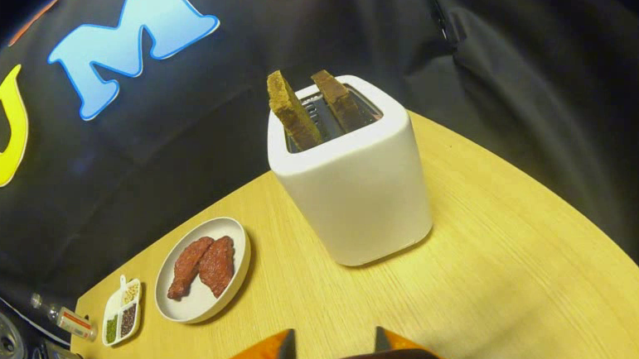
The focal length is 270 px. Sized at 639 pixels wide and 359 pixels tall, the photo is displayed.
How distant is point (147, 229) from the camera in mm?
559

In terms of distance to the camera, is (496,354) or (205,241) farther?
(205,241)

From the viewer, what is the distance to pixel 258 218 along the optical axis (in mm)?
428

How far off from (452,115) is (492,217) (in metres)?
0.463

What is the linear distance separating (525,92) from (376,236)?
0.565m

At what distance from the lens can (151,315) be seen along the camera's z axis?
13.51 inches

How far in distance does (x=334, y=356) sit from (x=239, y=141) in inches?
19.83

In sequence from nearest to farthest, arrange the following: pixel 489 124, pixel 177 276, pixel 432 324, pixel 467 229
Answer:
1. pixel 432 324
2. pixel 467 229
3. pixel 177 276
4. pixel 489 124

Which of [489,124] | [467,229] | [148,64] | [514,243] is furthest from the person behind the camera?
[489,124]

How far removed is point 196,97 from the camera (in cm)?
49.1

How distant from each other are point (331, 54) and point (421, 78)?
0.241m

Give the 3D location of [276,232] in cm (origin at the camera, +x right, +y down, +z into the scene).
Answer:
(-6.5, 8.8, 38.2)

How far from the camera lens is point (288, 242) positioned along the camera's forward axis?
35.4cm

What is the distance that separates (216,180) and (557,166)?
0.807 m

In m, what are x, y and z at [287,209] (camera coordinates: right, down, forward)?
(-0.051, 0.053, 0.415)

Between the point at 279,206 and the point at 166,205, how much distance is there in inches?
12.85

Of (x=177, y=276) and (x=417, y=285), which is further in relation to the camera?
(x=177, y=276)

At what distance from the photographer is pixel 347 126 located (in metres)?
0.208

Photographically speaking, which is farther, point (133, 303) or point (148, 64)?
point (148, 64)

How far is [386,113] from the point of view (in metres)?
0.197

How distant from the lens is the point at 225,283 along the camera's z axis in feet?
1.022

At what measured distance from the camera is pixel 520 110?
1.558ft

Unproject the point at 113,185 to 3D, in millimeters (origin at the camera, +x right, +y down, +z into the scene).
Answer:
(-484, -12, 484)
